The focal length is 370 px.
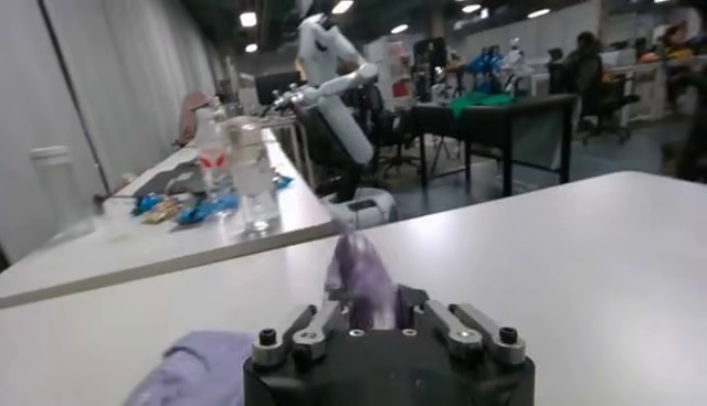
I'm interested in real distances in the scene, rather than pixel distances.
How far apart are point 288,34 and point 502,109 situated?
4.864 m

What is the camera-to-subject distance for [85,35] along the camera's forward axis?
2.905 meters

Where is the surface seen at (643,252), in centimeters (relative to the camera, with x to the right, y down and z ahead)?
(34.3, 5.1, 42.7)

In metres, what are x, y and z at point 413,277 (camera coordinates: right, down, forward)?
(0.072, 0.083, 0.442)

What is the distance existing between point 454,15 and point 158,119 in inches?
200.02

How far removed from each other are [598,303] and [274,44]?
21.379ft

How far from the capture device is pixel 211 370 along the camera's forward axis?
0.322 metres

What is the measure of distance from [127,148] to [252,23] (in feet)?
11.895

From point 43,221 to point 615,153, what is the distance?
4.710m

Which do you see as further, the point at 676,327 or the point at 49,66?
the point at 49,66

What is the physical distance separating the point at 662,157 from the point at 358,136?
10.030ft

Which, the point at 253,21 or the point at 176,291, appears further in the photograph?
the point at 253,21

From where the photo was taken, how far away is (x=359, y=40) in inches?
247.91

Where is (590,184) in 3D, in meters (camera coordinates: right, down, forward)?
(0.430, -0.043, 0.657)

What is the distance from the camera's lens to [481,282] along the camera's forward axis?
16.25 inches

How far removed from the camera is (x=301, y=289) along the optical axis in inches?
17.78

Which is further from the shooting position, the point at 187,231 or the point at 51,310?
the point at 187,231

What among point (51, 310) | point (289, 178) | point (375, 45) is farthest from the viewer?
point (375, 45)

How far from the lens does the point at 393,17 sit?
6227mm

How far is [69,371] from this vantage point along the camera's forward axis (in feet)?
1.181

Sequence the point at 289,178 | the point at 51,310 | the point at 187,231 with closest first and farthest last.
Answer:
the point at 51,310 → the point at 187,231 → the point at 289,178

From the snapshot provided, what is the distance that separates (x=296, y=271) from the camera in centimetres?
49.7

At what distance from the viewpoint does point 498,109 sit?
2.175 m
